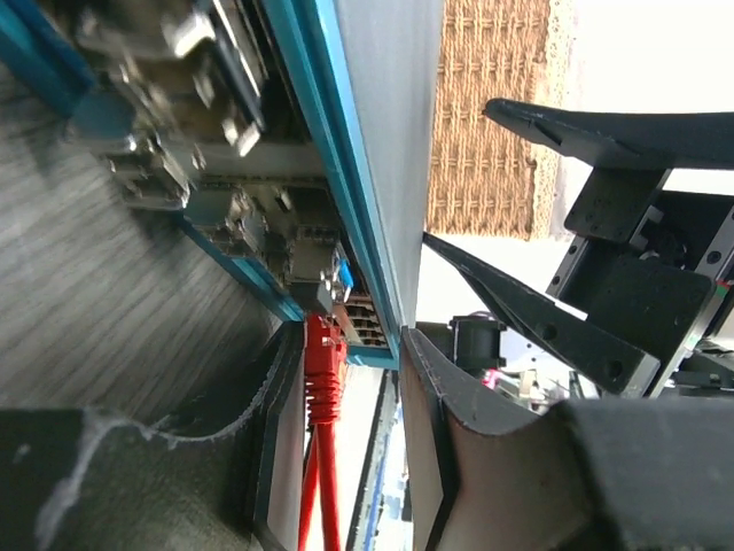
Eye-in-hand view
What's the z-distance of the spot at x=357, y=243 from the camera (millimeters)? Approx. 89 mm
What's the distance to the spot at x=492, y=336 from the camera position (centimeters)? Approx. 60.4 cm
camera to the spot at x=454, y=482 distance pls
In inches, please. Approx. 2.5 in
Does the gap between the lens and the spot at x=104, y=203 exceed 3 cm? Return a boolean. True
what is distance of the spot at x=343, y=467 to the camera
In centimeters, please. Approx. 29.9 cm
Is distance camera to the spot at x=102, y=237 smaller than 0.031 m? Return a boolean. False
